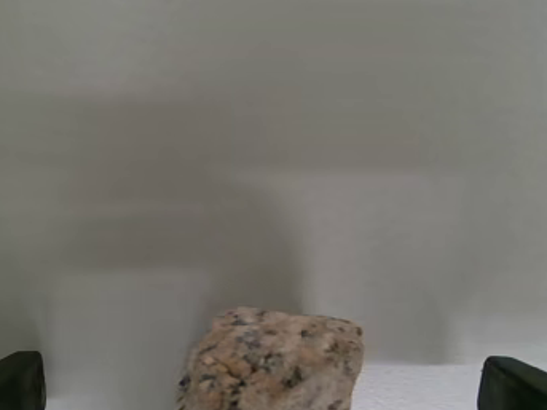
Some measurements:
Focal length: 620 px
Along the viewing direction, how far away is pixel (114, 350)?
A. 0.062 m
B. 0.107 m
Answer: B
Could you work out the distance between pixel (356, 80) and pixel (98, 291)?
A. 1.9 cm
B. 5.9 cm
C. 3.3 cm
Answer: B
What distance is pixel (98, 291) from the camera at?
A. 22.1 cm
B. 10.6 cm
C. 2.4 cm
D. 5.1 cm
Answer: B
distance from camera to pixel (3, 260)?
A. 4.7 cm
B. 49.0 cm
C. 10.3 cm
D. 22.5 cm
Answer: C
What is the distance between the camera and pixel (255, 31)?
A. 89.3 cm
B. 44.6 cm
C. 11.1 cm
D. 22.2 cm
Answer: C
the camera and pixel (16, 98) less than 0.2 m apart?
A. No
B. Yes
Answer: B
